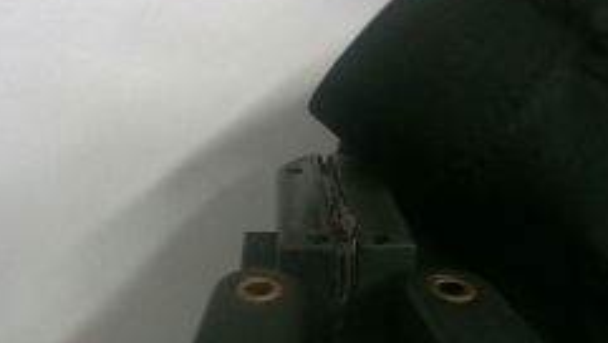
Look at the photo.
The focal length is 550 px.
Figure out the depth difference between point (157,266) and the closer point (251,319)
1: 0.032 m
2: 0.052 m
2
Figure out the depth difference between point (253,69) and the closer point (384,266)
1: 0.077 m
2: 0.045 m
1
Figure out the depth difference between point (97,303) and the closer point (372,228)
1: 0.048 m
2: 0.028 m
2
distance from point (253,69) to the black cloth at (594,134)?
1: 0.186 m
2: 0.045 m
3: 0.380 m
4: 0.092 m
4
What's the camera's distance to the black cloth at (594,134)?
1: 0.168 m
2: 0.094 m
2
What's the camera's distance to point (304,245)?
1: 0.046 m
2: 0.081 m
2
